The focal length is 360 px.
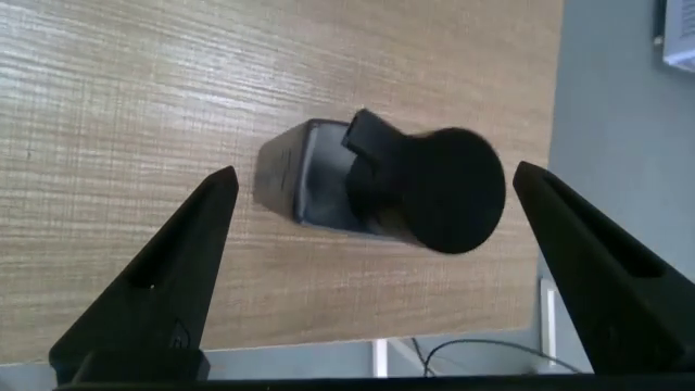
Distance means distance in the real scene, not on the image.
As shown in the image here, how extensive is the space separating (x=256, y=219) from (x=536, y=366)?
174.8cm

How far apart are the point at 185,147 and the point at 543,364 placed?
6.025 ft

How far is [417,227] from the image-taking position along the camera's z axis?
3.15 inches

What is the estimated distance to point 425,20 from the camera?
232 mm

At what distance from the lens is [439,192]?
81 millimetres

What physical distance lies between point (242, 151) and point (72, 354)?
14.1 cm

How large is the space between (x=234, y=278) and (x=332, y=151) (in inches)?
4.72

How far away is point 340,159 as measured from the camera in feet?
0.348

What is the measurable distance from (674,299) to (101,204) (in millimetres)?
208

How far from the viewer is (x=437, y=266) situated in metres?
0.243

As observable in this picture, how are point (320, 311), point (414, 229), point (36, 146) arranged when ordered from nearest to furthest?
point (414, 229), point (36, 146), point (320, 311)

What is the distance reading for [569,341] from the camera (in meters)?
1.585

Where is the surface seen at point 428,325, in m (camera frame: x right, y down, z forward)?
(0.056, 0.090, 0.243)

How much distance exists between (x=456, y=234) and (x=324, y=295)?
5.73 inches

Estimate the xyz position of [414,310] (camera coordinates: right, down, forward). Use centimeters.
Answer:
(4.6, 7.8, 23.8)

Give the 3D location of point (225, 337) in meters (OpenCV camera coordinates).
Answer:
(-0.066, 0.078, 0.192)

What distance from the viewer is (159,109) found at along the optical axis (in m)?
0.174

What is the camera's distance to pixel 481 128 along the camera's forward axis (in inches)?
10.05

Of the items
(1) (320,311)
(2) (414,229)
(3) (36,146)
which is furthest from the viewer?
(1) (320,311)

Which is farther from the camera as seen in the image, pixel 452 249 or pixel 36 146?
pixel 36 146

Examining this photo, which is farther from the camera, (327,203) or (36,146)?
(36,146)

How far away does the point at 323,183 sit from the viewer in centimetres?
10.5

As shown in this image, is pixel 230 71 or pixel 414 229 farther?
pixel 230 71
